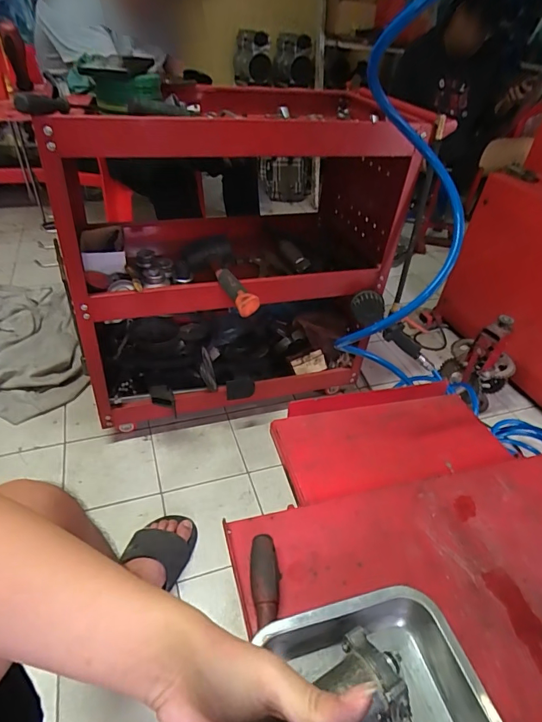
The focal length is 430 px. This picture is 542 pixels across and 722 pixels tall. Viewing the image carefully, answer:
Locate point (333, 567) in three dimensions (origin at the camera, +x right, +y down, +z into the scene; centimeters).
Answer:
(7.6, 25.2, 52.0)

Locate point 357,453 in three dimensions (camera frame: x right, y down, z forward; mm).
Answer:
(133, 141, 655)

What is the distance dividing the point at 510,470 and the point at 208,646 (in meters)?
0.562

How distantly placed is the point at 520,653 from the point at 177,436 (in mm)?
801

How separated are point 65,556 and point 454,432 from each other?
0.619 metres

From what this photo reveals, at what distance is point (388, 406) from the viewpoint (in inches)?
29.61

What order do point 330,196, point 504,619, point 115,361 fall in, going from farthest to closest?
1. point 330,196
2. point 115,361
3. point 504,619

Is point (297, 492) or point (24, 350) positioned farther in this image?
point (24, 350)

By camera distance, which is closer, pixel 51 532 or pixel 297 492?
pixel 51 532

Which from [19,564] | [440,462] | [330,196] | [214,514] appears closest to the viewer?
[19,564]

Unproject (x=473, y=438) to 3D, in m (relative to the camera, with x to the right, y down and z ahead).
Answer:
(0.337, 0.128, 0.709)

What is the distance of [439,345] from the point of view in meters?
1.466

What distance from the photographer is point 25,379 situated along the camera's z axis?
1114 millimetres

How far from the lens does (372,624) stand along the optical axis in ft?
1.515

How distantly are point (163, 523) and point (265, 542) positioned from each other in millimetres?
421

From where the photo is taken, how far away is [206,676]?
0.808 ft

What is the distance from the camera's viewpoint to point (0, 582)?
10.57 inches

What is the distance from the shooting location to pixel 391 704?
1.236 feet

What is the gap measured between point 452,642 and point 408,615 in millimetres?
48

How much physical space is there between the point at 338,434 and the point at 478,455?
0.723ft

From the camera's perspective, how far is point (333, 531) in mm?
549

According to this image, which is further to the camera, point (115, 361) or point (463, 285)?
point (463, 285)

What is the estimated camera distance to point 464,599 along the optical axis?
49.8 cm
